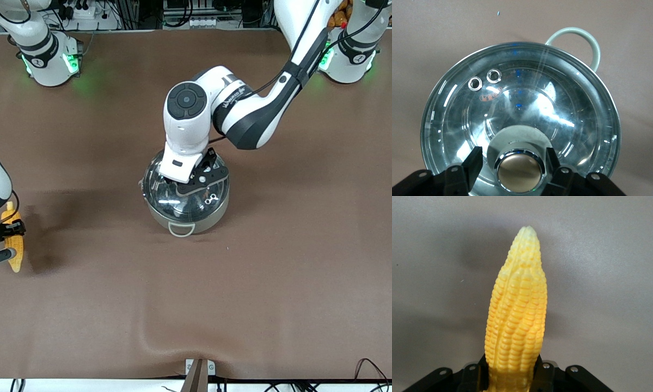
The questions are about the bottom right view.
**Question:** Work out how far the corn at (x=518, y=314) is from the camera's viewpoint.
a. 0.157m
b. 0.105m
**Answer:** b

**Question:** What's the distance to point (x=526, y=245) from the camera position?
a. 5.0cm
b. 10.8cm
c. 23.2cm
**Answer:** b

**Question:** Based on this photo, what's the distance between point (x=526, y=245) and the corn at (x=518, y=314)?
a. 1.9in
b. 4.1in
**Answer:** a

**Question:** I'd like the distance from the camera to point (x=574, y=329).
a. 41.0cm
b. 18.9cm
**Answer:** b

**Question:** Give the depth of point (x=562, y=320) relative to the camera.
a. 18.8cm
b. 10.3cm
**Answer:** a

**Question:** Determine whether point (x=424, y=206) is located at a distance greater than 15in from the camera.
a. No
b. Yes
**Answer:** a

